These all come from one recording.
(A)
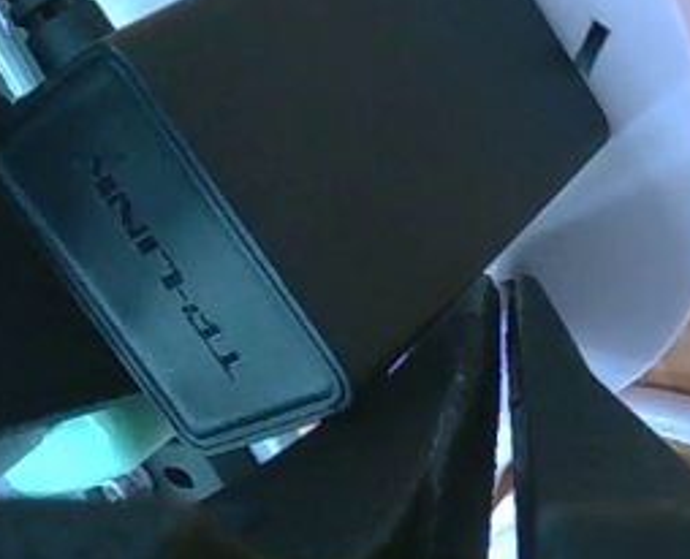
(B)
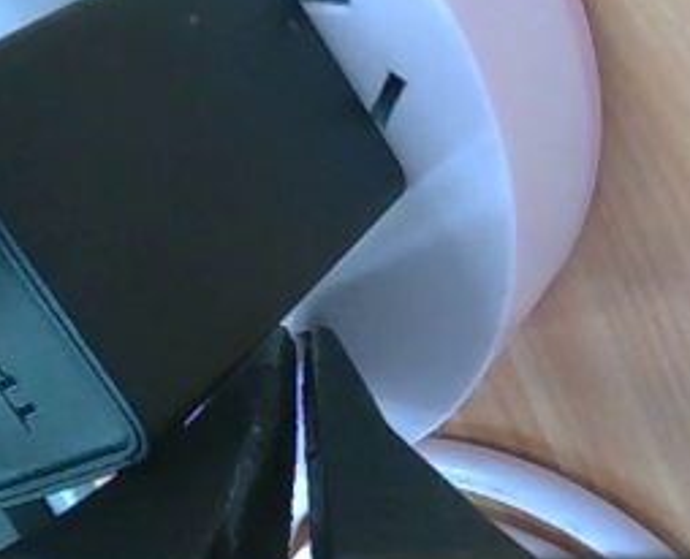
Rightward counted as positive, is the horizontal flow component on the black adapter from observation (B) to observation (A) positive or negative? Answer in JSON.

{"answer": "positive"}

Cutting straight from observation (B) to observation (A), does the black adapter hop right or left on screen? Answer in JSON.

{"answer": "right"}

